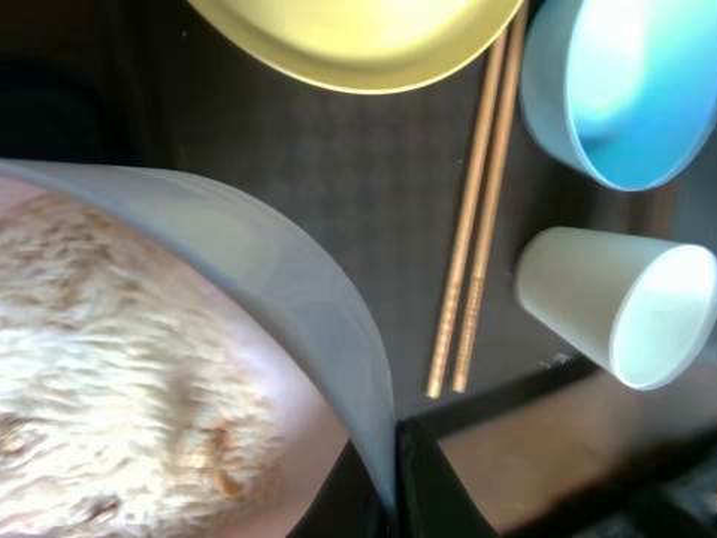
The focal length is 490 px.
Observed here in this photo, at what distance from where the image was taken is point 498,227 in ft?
0.918

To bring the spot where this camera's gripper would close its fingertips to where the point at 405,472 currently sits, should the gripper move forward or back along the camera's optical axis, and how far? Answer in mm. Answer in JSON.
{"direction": "back", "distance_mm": 26}

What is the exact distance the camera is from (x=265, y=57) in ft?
0.614

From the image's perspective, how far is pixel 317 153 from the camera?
0.222 m

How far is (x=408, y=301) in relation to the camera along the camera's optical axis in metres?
0.268

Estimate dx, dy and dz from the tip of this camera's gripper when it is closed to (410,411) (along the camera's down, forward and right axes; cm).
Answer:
(5.2, 19.7, 2.7)

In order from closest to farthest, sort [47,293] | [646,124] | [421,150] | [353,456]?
[353,456] < [47,293] < [421,150] < [646,124]

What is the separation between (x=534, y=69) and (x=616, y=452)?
13.37 inches

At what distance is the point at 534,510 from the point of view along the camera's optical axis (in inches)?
14.93

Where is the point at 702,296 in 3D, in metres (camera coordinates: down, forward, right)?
(0.014, 0.243, 0.180)

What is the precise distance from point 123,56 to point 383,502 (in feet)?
0.600

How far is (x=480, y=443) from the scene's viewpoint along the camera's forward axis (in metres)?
0.328

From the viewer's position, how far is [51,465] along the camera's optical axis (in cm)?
13.9

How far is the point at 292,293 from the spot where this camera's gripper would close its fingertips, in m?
0.035

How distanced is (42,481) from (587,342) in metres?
0.225

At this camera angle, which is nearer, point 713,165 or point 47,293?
point 47,293

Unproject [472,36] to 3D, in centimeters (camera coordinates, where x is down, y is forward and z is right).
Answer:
(-10.8, 22.3, 5.3)

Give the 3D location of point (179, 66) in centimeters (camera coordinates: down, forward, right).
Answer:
(-7.8, 19.0, -6.8)

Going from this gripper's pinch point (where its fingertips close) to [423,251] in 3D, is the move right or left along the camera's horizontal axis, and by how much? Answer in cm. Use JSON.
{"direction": "right", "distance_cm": 3.1}

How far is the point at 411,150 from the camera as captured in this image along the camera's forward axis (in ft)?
0.791

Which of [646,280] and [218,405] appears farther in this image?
[646,280]

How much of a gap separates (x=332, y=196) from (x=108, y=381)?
0.127 meters

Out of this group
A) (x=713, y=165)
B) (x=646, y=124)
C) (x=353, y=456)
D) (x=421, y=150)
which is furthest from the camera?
(x=713, y=165)

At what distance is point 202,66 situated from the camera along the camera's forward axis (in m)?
0.193

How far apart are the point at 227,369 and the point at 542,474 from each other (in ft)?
1.057

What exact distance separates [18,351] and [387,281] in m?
0.167

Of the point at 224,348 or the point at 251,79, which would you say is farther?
the point at 251,79
